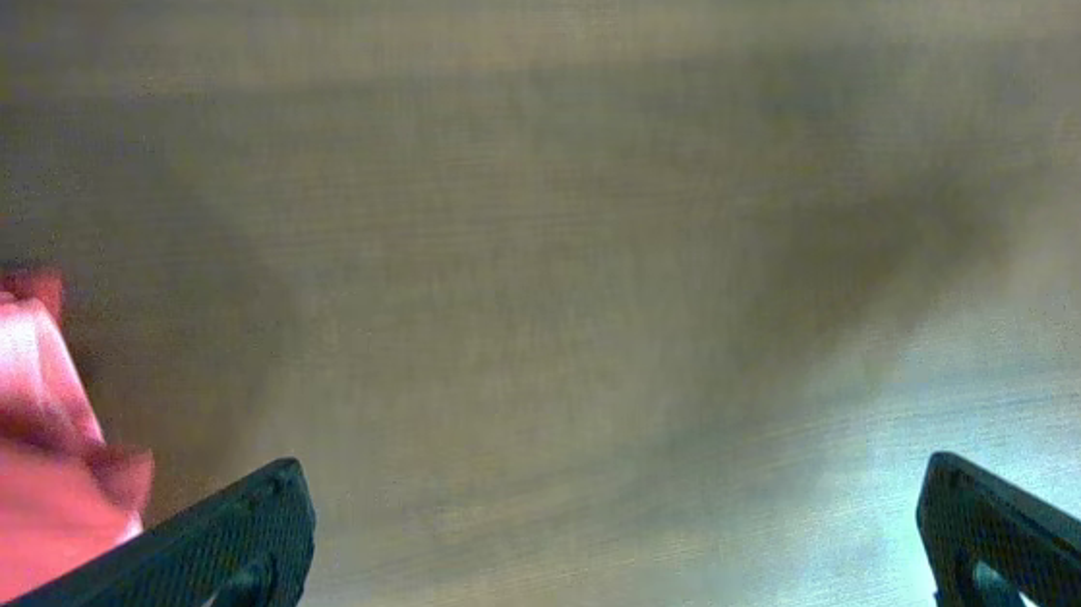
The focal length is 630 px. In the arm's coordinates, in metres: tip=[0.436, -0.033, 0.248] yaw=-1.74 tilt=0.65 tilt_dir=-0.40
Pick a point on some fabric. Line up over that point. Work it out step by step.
Fabric: pixel (74, 480)
Spot straight below the gripper: (534, 407)
Error right in the picture ≈ -0.170 m
Error up in the picture ≈ -0.023 m
Picture right, in the arm's axes = (cos(yaw), sin(yaw)) = (cos(-1.74), sin(-1.74)) = (-0.168, -0.986)
Picture up, in the arm's axes = (-sin(yaw), cos(yaw)) = (0.986, -0.168)
Move = error right * picture right + error up * picture up = -0.170 * (-0.168, -0.986) + (-0.023) * (0.986, -0.168) = (0.006, 0.171) m
Target = tip + move = (0.436, -0.033) + (0.006, 0.171) = (0.442, 0.138) m
Distance to move = sqrt(0.006^2 + 0.171^2) = 0.171 m
Lined up already (within 0.02 m)? 0.171 >= 0.02, so no
